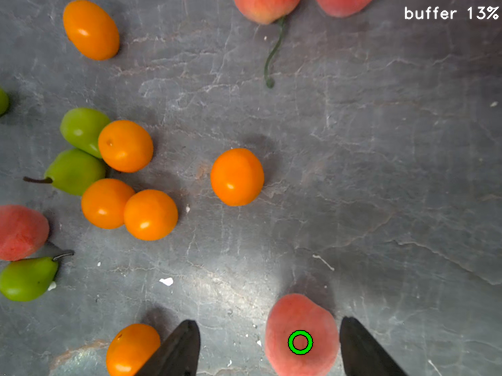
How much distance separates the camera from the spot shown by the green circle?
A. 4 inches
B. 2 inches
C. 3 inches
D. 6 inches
A.
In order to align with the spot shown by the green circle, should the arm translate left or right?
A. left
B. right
B.
